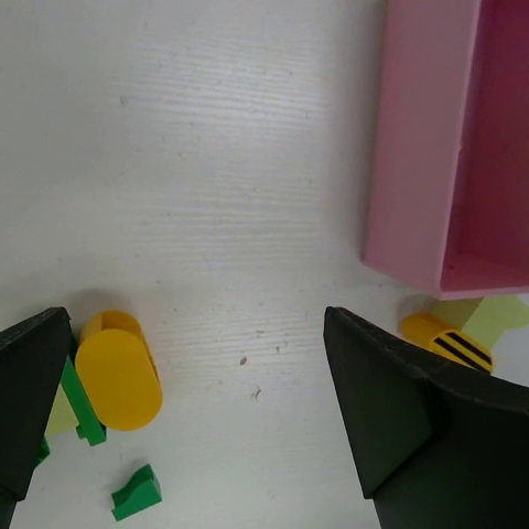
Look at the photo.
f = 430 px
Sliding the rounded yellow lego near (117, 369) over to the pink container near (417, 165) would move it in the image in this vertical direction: up.
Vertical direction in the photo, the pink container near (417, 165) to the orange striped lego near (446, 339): down.
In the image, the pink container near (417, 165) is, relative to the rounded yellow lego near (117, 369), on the right.
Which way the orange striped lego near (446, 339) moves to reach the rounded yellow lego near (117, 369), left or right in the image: left.
